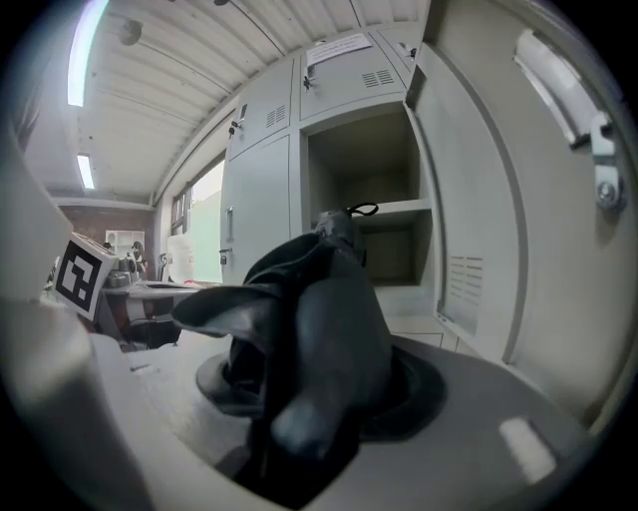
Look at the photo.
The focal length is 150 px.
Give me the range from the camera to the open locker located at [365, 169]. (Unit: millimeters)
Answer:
Close to 544 mm.
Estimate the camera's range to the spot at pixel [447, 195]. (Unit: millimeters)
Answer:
Approximately 180 mm.
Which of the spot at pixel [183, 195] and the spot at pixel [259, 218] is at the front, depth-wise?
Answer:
Looks like the spot at pixel [259, 218].
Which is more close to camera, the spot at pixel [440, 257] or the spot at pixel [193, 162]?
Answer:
The spot at pixel [440, 257] is closer to the camera.
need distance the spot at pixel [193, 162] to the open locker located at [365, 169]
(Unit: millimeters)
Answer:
Roughly 2791 mm.
